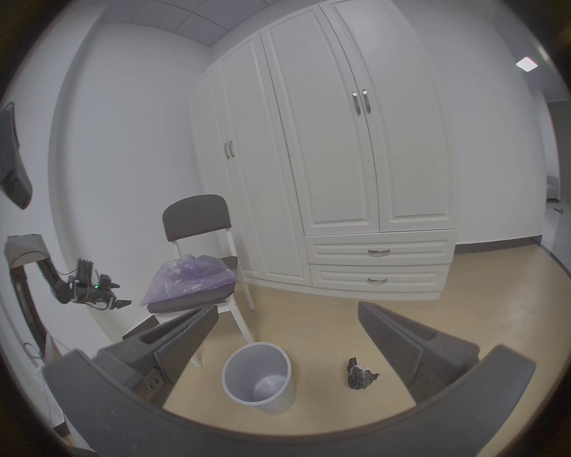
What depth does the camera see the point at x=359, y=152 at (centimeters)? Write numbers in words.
sixty centimetres
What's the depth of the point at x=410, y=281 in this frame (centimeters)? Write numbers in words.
sixty-six centimetres
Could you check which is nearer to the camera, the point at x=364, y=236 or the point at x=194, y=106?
the point at x=364, y=236
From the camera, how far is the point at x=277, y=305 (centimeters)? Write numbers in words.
ninety-eight centimetres
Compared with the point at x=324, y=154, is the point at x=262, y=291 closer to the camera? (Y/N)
N
